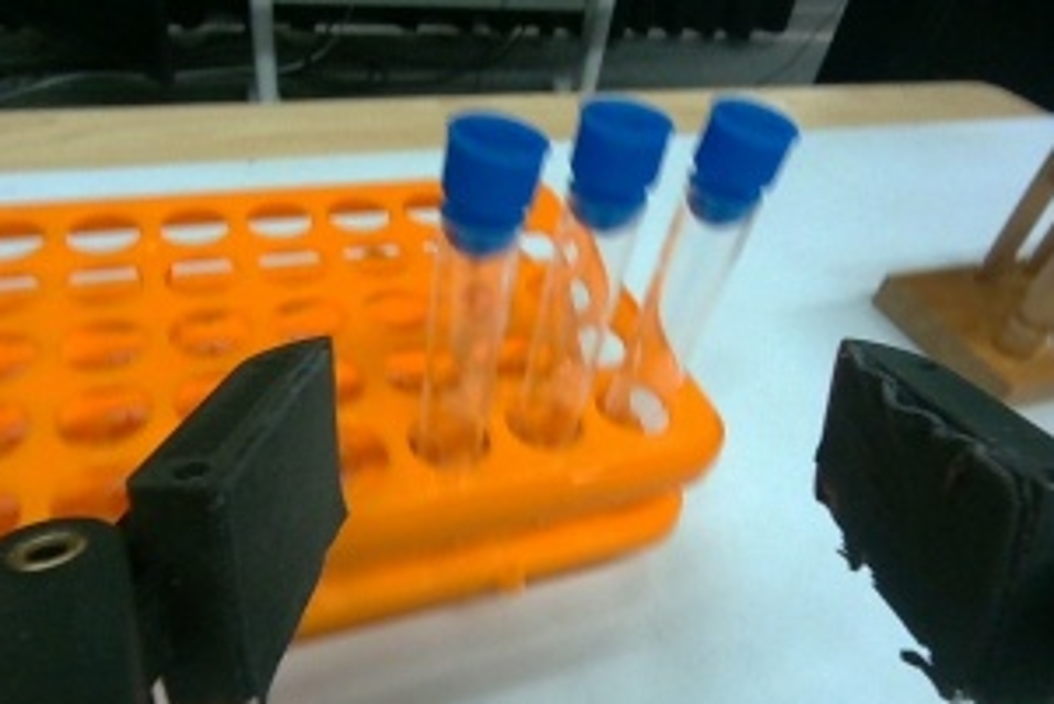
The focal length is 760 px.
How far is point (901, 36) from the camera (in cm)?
130.7
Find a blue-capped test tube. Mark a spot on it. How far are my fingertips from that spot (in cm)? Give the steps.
Where the fingertips would meet: pixel (576, 416), depth: about 11.4 cm
Blue-capped test tube: pixel (751, 134), depth: about 13.0 cm
Ahead = object depth - fingertip depth = 13.0 - 11.4 = 1.6 cm
Right of the fingertips: about 3.2 cm
Down from the fingertips: about -4.7 cm
Distance = sqrt(ahead^2 + right^2 + down^2) = sqrt(1.6^2 + 3.2^2 + (-4.7)^2) = 5.9 cm
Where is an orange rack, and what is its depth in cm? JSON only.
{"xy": [8, 337], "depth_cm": 16.8}
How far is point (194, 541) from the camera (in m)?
0.069
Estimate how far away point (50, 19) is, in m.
1.533
